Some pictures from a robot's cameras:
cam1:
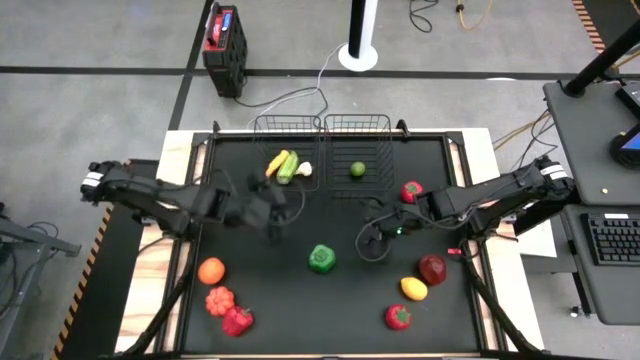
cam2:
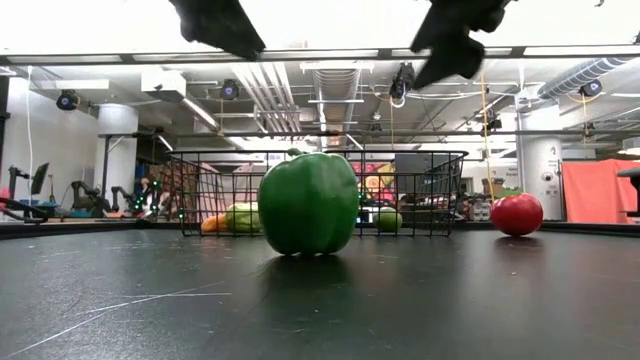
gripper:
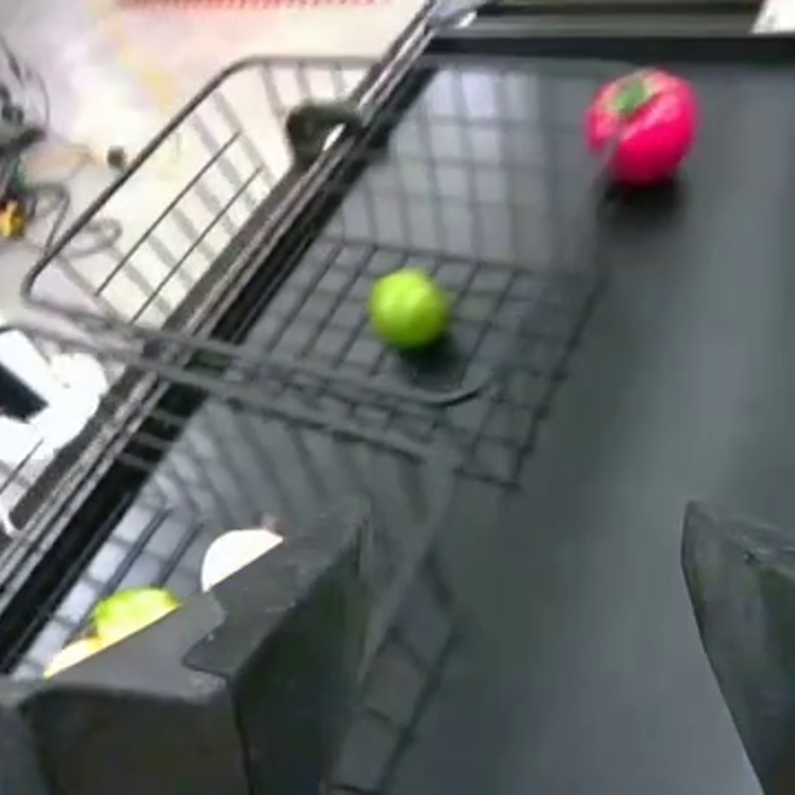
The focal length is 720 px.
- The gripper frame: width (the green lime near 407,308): 5 cm
